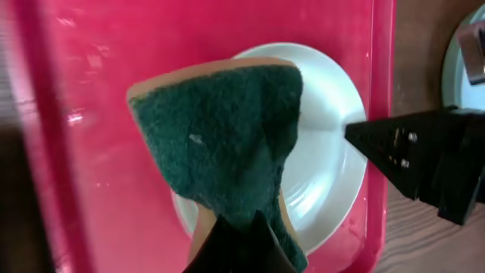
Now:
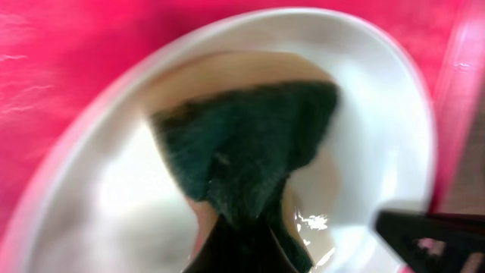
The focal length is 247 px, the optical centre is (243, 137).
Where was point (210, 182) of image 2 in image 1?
moved
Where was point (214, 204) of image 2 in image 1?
moved
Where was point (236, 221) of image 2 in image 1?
on the gripper
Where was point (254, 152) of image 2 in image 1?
moved
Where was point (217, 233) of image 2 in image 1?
on the gripper
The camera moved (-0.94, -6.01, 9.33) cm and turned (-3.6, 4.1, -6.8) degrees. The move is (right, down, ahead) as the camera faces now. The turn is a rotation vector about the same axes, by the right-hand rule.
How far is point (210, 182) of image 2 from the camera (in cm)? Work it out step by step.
In image 1: it moved, so can't triangulate
Depth ≈ 9.8 cm
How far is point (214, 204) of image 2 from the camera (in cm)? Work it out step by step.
In image 1: it moved, so can't triangulate
Depth ≈ 9.6 cm
